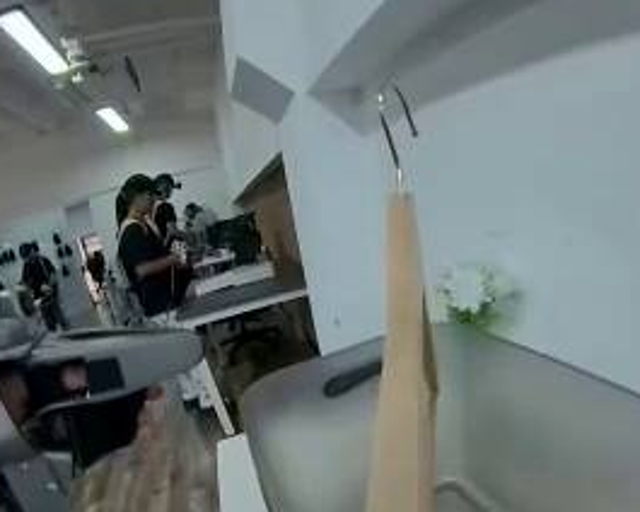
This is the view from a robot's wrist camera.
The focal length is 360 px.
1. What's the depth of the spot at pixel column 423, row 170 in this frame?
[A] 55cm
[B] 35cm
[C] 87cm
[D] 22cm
[C] 87cm
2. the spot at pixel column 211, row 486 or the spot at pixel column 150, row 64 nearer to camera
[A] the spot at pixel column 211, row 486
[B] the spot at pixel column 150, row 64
[A] the spot at pixel column 211, row 486
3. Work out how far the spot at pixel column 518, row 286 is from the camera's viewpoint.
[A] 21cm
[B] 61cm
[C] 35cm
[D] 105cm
[B] 61cm
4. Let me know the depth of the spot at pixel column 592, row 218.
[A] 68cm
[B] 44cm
[B] 44cm
